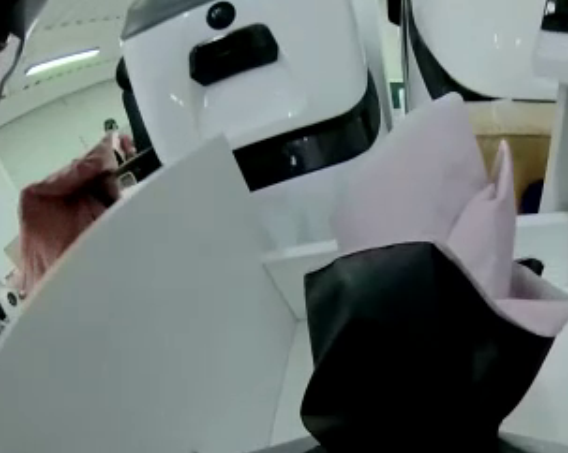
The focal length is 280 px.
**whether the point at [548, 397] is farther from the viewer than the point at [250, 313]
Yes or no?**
No

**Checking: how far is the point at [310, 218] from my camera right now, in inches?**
28.2 in

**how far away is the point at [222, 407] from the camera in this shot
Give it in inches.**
6.9 in

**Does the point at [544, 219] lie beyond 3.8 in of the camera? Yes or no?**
Yes

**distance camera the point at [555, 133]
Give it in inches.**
6.2 in

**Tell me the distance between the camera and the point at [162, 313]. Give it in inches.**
6.5 in

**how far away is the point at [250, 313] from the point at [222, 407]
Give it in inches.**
3.0 in

